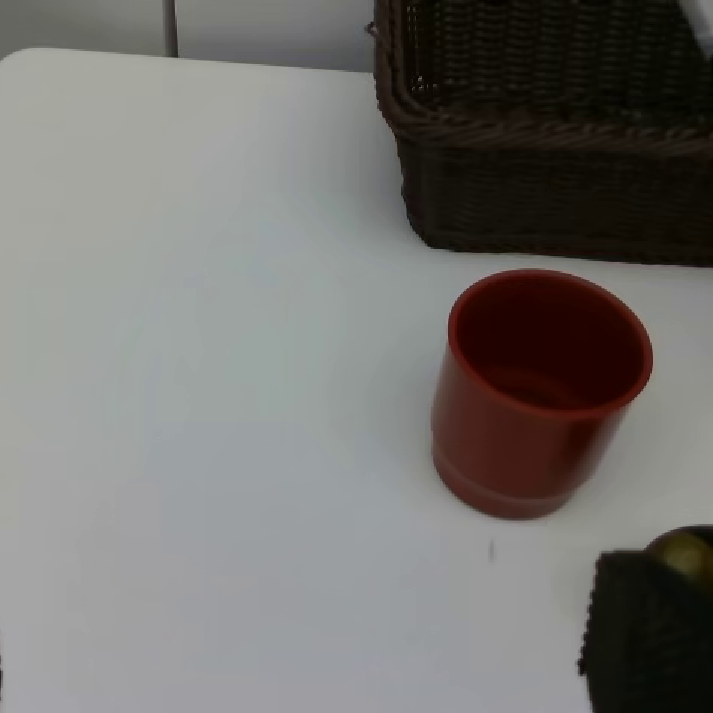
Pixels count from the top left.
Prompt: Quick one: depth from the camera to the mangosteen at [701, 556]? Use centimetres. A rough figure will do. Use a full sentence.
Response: The mangosteen at [701, 556] lies at roughly 34cm from the camera.

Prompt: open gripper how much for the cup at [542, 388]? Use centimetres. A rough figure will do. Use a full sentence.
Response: Width-wise, the cup at [542, 388] comes in at 7cm.

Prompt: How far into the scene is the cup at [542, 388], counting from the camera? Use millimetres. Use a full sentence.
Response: The cup at [542, 388] appears at a camera distance of 434mm.

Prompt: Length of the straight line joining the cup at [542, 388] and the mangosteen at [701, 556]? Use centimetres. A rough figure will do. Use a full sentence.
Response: The estimated distance from the mangosteen at [701, 556] to the cup at [542, 388] is 11cm.

